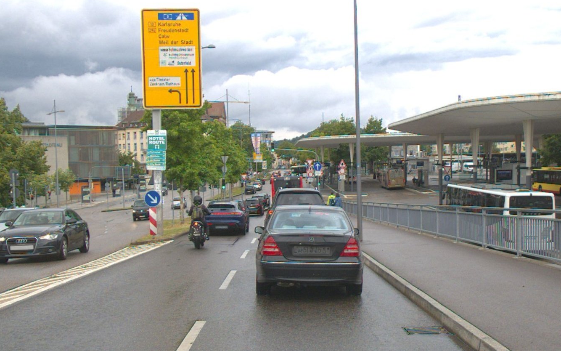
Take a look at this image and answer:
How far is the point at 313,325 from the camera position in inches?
327

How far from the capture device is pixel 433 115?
4529 cm

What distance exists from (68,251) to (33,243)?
1111mm

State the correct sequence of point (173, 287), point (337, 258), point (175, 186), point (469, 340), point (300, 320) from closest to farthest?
point (469, 340) < point (300, 320) < point (337, 258) < point (173, 287) < point (175, 186)

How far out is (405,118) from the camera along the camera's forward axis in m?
57.2

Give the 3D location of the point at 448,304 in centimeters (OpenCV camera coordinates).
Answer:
(217, 158, 865)

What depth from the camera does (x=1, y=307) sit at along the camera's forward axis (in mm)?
9552

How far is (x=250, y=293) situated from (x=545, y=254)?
5.96m

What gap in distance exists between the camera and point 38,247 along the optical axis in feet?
62.7

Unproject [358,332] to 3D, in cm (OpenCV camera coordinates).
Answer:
(89, 171, 767)

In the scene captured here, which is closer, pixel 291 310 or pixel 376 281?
pixel 291 310

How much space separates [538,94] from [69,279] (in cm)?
2826

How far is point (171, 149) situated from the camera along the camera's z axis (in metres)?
36.6

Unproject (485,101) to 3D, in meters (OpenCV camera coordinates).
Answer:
(11.16, -3.84, 36.74)

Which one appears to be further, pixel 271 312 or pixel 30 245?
pixel 30 245

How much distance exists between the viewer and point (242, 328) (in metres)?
7.85

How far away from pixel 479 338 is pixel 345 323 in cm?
192

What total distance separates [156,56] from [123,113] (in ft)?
8.13

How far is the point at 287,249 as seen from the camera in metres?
9.81

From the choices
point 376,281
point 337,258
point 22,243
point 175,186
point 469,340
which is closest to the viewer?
point 469,340

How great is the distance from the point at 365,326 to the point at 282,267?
2092 mm

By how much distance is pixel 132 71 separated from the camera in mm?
26857

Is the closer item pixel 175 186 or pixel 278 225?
pixel 278 225
